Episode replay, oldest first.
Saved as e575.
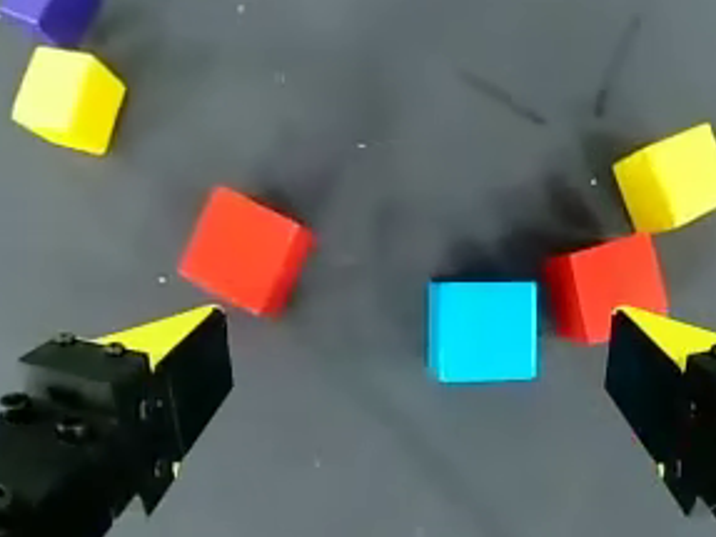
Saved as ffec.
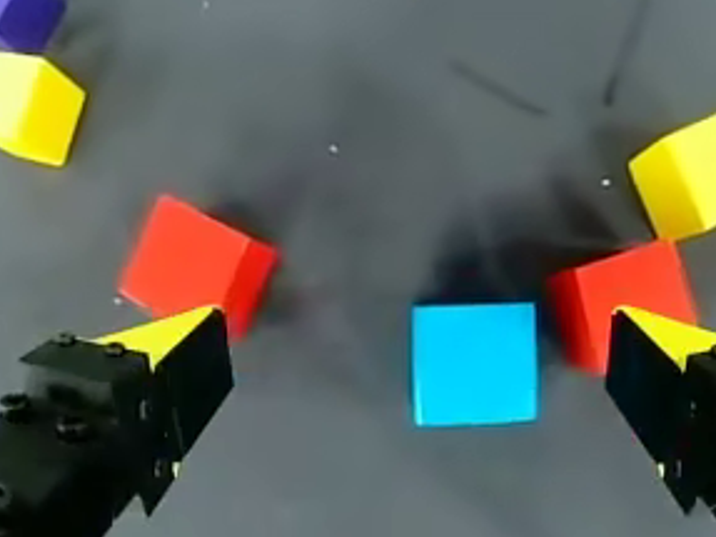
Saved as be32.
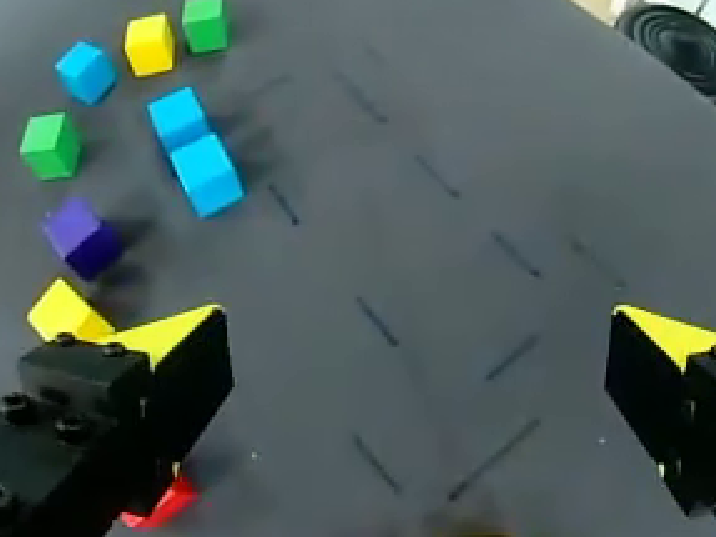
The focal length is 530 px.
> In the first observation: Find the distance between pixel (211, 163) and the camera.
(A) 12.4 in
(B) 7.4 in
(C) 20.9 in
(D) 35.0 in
B
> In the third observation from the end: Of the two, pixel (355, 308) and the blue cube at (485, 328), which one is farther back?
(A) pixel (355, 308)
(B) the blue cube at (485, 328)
A
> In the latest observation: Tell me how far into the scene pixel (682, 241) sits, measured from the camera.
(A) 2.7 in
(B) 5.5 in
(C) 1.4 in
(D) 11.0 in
D
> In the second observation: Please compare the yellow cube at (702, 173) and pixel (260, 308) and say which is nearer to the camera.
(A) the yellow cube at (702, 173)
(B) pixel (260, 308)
A
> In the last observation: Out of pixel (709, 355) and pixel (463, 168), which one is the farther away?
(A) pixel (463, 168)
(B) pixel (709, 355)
A
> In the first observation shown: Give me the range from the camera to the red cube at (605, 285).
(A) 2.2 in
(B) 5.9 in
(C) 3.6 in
B
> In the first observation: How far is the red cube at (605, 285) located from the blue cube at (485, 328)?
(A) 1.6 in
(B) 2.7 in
A
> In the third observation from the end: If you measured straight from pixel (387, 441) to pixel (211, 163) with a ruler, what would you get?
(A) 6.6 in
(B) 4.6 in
B
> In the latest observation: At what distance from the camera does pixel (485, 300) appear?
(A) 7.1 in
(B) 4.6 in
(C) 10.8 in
C
